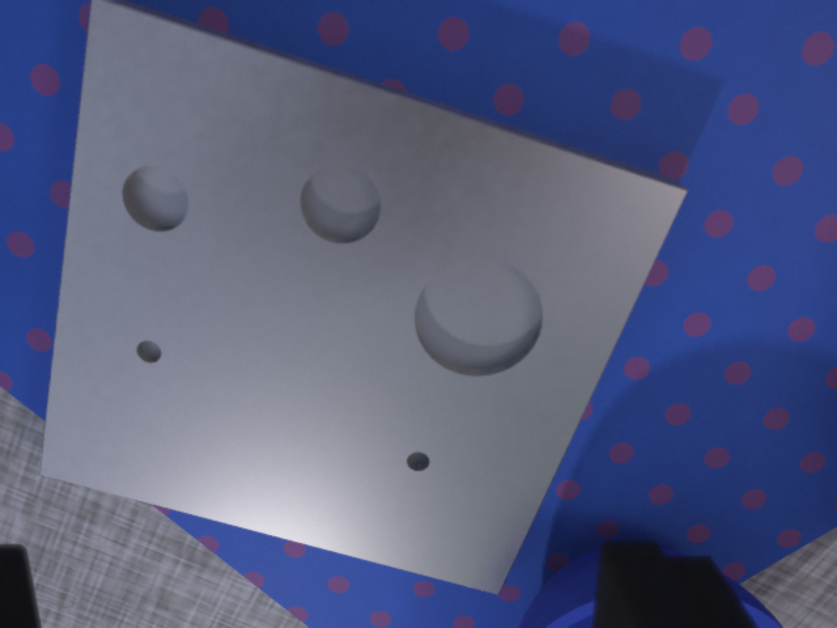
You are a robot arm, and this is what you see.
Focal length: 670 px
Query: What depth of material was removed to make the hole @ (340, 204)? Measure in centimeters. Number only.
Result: 0.4
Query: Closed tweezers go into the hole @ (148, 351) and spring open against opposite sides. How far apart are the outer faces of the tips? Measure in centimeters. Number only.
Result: 0.7
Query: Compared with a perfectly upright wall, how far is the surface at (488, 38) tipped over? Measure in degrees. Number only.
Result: 90
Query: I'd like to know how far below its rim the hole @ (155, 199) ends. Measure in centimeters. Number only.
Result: 0.5
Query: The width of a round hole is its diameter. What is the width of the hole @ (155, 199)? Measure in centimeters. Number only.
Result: 1.7
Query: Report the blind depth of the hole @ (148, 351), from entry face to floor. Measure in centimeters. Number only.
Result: 0.3
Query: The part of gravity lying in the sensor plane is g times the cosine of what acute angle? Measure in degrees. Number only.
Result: 67
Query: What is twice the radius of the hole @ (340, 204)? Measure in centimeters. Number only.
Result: 2.1
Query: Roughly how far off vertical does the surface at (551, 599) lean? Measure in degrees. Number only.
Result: 16
